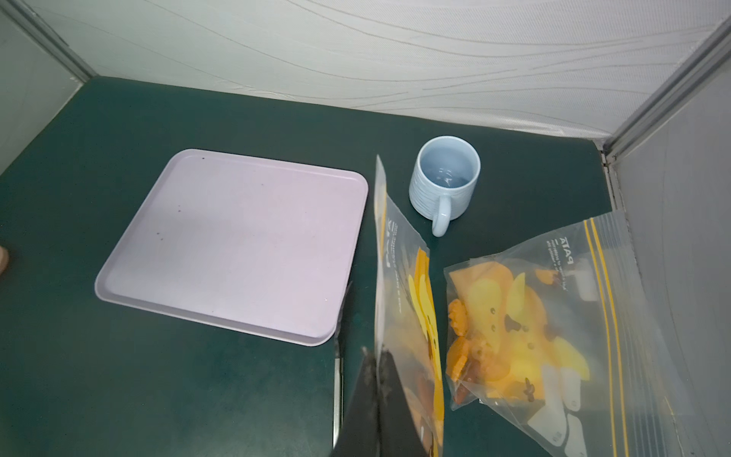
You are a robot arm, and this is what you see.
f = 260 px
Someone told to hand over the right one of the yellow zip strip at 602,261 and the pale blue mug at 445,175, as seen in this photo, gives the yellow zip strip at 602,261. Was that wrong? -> No.
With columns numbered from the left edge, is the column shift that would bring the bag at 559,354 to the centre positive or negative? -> Negative.
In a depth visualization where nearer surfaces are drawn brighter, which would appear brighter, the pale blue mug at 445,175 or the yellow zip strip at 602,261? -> The yellow zip strip.
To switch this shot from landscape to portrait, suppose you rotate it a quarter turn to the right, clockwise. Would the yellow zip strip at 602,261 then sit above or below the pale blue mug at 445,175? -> Below.
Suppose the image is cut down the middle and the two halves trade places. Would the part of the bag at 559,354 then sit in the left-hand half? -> Yes.
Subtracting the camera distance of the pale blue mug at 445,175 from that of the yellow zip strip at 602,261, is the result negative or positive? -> Negative.
